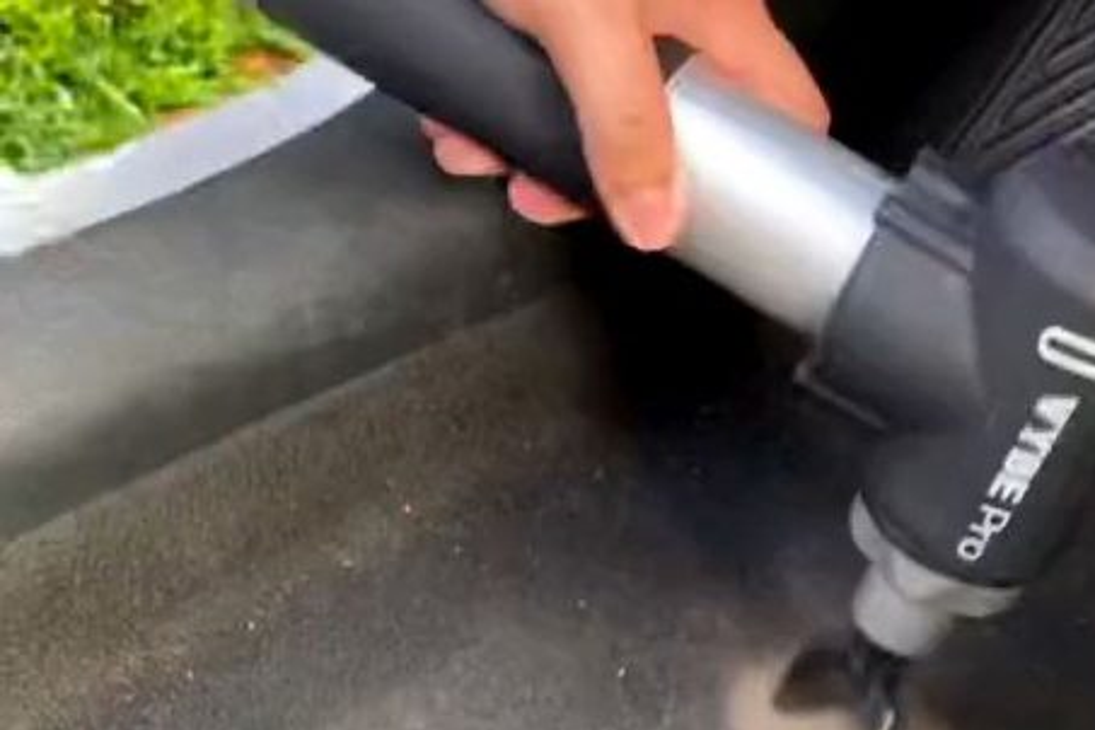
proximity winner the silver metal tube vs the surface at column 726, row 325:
the silver metal tube
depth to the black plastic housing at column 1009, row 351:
1.42 m
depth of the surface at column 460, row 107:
1.43 m
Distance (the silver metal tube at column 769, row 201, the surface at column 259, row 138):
0.25 m
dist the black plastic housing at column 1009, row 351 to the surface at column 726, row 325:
0.27 m
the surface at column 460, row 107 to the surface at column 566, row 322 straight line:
0.22 m
